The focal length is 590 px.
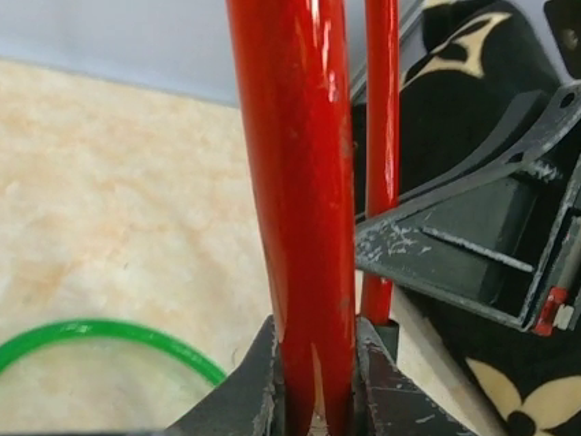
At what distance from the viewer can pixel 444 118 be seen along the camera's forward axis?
0.680 meters

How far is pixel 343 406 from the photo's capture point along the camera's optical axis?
10.1 cm

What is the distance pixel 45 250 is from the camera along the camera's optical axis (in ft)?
1.385

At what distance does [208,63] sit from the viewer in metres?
0.745

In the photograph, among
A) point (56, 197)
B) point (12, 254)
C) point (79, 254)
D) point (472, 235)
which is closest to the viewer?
point (472, 235)

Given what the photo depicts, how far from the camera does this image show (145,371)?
1.302 ft

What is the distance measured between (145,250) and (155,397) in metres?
0.137

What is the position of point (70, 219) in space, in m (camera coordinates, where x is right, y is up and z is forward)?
(-0.167, -0.002, 0.460)

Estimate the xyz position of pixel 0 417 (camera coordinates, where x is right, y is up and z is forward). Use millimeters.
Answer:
(-156, -108, 318)

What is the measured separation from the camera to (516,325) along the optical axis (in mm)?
229

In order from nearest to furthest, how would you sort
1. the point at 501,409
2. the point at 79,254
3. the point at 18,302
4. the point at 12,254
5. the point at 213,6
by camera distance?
the point at 18,302
the point at 12,254
the point at 79,254
the point at 501,409
the point at 213,6

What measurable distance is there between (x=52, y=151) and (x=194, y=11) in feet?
0.856

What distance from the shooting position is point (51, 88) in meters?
0.570

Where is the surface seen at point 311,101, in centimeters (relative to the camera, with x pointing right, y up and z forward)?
(0.3, 1.4, 7.5)

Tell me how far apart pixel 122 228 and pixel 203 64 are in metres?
0.322

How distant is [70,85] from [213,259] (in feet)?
0.748

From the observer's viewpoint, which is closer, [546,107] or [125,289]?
[546,107]

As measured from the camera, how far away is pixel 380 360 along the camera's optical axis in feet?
0.353

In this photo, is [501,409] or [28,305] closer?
[28,305]

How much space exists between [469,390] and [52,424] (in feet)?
1.483

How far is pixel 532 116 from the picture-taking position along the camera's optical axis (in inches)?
9.99

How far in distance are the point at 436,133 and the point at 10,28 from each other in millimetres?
449
